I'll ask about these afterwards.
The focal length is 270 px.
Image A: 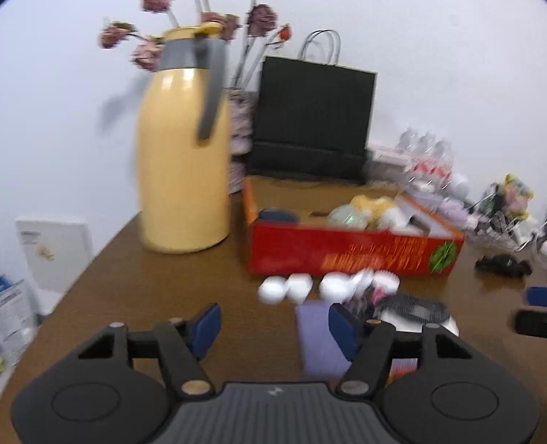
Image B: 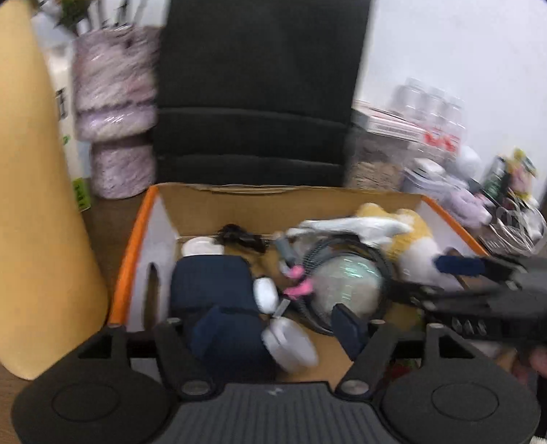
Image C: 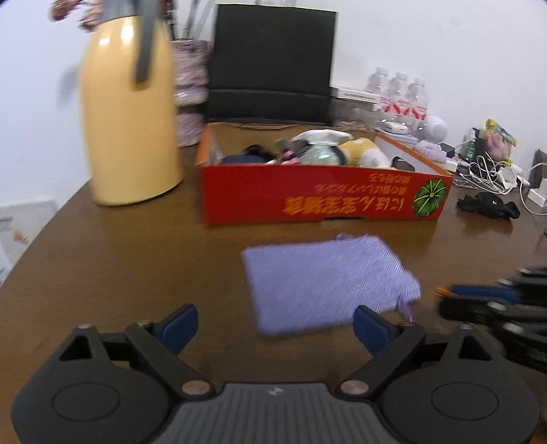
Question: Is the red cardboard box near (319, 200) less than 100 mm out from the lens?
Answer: no

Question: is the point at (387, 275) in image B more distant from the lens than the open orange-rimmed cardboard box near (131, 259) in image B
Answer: yes

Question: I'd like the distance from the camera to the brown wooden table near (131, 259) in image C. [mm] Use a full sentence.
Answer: The camera is separated from the brown wooden table near (131, 259) in image C by 228 mm.

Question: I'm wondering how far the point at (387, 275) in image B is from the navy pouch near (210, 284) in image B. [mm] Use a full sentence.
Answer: A string stretched from the navy pouch near (210, 284) in image B to the point at (387, 275) in image B would measure 147 mm.

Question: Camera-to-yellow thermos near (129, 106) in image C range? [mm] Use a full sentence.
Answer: From where the picture was taken, the yellow thermos near (129, 106) in image C is about 258 mm away.

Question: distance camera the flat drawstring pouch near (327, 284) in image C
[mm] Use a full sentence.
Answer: The flat drawstring pouch near (327, 284) in image C lies at roughly 212 mm from the camera.

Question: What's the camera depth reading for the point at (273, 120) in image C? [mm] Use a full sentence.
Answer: The distance between the camera and the point at (273, 120) in image C comes out to 540 mm.

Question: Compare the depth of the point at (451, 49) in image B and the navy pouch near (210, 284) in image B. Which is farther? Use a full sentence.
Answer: As for the point at (451, 49) in image B and the navy pouch near (210, 284) in image B, the farther away is the point at (451, 49) in image B.

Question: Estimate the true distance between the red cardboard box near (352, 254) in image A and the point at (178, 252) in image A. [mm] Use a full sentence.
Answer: The distance separating the red cardboard box near (352, 254) in image A and the point at (178, 252) in image A is roughly 230 mm.

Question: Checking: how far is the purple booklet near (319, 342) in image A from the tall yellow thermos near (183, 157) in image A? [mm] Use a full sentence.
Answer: The purple booklet near (319, 342) in image A and the tall yellow thermos near (183, 157) in image A sit about 256 mm from each other.

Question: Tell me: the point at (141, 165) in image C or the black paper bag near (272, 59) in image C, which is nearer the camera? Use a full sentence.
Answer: Of the point at (141, 165) in image C and the black paper bag near (272, 59) in image C, the lower depth value goes to the point at (141, 165) in image C.

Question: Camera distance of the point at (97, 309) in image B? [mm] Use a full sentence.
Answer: The depth of the point at (97, 309) in image B is 168 mm.

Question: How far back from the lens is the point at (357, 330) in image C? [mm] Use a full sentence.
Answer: The camera sees the point at (357, 330) in image C at a depth of 127 mm.

